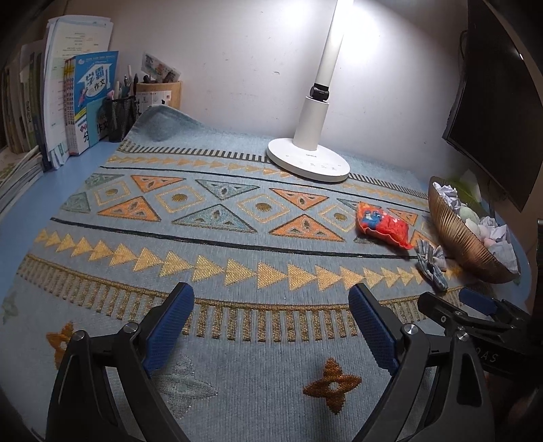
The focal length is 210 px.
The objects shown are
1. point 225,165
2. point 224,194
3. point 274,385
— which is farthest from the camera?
point 225,165

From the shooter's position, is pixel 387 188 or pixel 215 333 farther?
pixel 387 188

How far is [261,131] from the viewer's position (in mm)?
410

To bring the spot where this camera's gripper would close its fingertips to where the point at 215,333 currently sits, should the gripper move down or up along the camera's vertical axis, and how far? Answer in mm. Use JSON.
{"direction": "down", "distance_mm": 36}

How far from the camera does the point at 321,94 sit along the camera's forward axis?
0.31 meters

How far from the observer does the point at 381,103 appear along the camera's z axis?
365 millimetres

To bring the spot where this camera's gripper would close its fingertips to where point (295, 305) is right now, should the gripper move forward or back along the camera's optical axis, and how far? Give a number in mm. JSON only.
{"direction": "forward", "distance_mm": 21}

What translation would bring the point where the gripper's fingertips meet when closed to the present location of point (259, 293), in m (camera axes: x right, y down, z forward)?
(-0.008, 0.016, 0.024)

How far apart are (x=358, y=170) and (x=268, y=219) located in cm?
28.1

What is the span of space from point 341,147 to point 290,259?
0.36 metres

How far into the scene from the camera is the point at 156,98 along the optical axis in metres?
0.28

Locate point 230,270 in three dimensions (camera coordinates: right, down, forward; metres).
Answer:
(-0.031, 0.035, 0.165)

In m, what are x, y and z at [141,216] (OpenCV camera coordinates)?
(-0.133, -0.011, 0.188)

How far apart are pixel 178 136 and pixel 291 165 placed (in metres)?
0.23

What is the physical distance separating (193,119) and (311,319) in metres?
0.39

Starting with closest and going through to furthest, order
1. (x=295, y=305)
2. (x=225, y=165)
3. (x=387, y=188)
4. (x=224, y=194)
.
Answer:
(x=295, y=305), (x=224, y=194), (x=225, y=165), (x=387, y=188)

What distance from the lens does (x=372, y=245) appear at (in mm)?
223

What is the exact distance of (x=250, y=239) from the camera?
0.641ft

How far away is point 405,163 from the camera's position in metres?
0.46

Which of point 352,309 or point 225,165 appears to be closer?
point 352,309

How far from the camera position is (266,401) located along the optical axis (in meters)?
0.09

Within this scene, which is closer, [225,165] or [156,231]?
[156,231]

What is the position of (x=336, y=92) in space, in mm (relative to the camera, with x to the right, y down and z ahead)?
(142, -282, 357)

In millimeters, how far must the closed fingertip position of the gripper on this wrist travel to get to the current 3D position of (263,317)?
31

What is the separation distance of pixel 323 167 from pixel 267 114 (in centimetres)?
17.8

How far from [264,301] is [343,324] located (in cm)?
6.5

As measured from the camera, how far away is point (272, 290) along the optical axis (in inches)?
6.25
